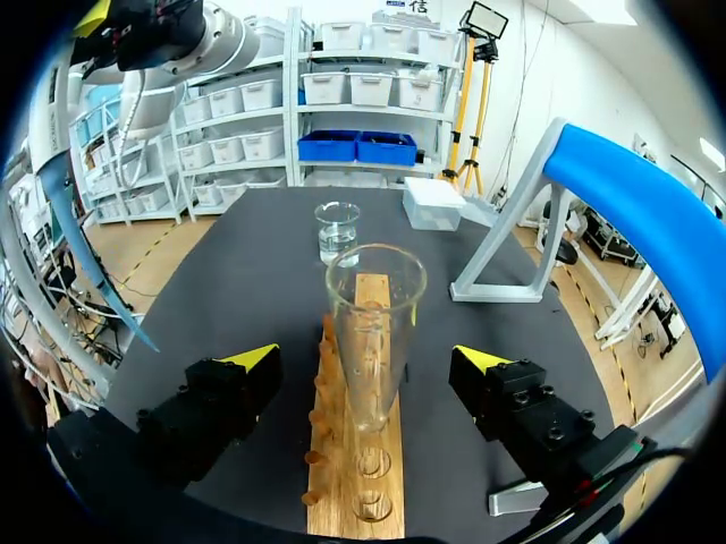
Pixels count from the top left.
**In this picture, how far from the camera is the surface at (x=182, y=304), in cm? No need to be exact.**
28 cm

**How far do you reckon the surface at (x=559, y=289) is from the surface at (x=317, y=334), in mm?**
2014 mm

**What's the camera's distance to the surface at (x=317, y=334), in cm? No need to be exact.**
27 cm

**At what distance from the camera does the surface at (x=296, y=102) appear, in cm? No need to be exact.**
134 cm

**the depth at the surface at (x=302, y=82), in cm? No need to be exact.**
135 cm

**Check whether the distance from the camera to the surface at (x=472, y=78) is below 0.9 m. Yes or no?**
No

